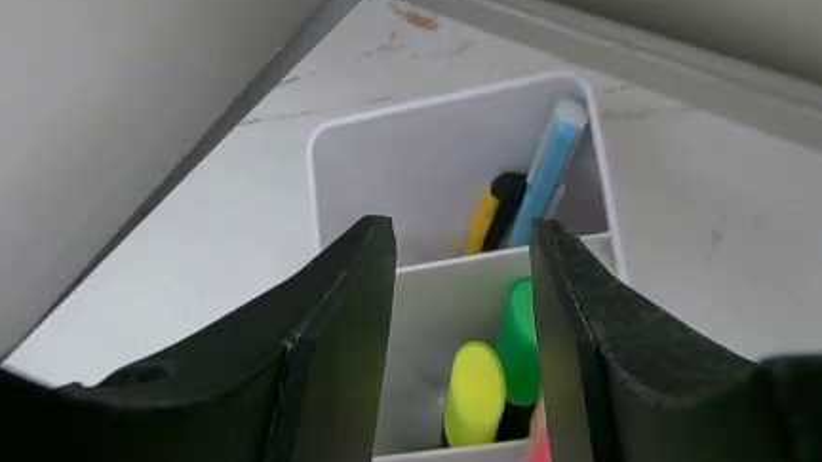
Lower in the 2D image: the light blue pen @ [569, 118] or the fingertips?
The fingertips.
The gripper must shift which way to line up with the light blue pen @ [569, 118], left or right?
Right.
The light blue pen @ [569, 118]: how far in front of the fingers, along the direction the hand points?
0.071 metres.
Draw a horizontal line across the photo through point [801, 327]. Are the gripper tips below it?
No.
